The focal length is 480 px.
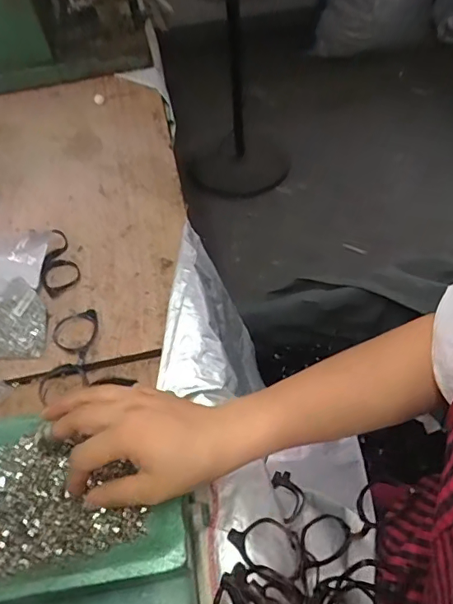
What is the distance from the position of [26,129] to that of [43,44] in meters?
0.478

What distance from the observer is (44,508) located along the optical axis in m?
0.395

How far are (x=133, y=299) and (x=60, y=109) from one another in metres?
1.021

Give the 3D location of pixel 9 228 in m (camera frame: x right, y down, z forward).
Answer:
(-0.394, -0.134, 0.864)

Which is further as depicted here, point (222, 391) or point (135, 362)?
point (135, 362)

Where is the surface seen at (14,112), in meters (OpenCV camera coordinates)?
(-0.601, -0.538, 1.349)

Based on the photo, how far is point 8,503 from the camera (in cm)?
40.0

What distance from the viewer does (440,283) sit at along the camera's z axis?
173.6 centimetres

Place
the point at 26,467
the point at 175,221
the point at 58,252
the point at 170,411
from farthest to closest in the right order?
the point at 175,221 → the point at 58,252 → the point at 26,467 → the point at 170,411

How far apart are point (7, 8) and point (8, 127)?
370mm

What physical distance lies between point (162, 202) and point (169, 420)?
0.682 m

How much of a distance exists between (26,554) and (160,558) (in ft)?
0.360

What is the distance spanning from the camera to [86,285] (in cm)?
72.3

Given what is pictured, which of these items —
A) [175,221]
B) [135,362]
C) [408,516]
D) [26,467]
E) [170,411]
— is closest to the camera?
[170,411]

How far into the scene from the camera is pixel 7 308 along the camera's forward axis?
647 mm

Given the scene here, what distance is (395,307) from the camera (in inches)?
66.02

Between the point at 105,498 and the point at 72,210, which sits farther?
the point at 72,210

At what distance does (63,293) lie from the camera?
0.710 m

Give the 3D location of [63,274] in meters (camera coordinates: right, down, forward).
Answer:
(-0.256, -0.043, 0.744)

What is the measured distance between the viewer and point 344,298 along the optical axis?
159.4cm

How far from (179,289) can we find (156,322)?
5.5cm

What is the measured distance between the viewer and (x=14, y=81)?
4.562ft
